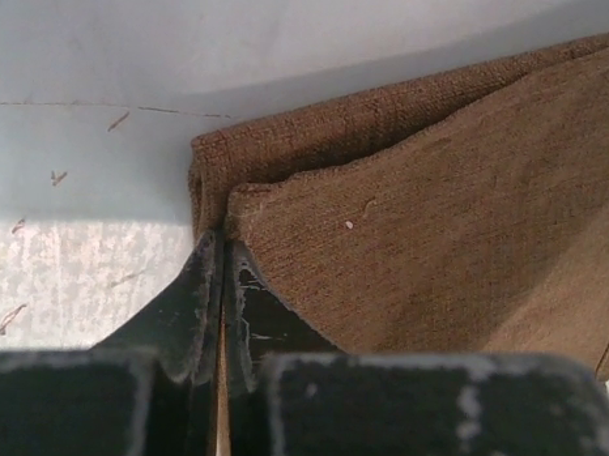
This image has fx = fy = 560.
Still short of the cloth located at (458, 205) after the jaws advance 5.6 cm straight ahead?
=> nope
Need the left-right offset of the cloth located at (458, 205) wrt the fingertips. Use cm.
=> 8.0 cm to the right
